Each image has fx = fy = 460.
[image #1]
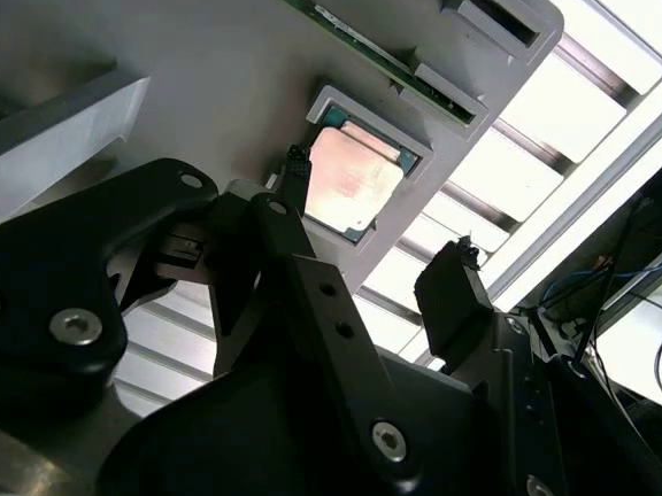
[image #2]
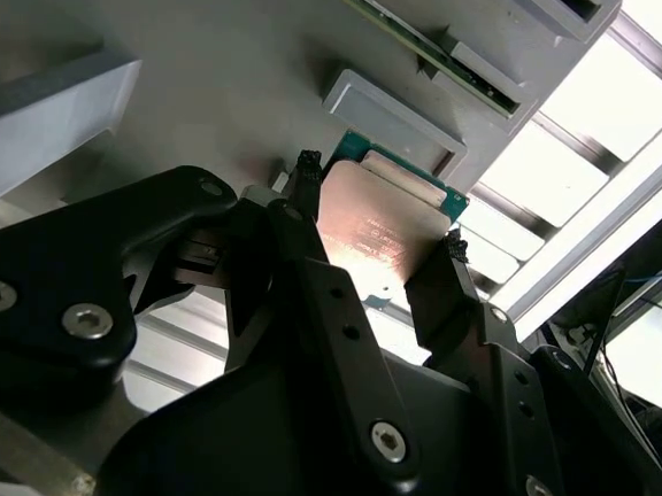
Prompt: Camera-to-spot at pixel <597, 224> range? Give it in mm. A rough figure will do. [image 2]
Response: 212

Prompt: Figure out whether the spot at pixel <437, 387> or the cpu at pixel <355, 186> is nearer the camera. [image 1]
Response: spot at pixel <437, 387>

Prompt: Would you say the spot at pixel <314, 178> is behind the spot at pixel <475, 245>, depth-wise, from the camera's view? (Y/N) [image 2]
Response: N.

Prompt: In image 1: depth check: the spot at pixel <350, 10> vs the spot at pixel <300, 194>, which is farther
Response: spot at pixel <350, 10>

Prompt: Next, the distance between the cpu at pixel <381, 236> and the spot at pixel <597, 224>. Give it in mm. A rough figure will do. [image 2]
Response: 130

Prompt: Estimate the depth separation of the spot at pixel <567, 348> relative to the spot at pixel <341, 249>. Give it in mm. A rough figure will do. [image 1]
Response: 1075

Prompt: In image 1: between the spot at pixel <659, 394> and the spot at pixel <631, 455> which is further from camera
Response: spot at pixel <659, 394>

